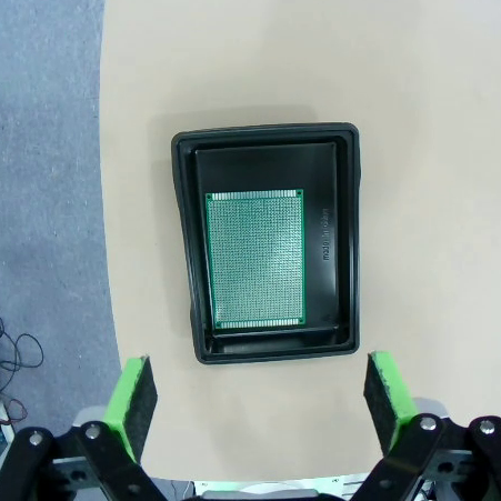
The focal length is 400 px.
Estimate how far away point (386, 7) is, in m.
0.29
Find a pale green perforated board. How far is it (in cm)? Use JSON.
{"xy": [256, 228], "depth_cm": 32.5}
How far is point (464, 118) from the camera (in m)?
0.31
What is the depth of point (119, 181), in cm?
31.5
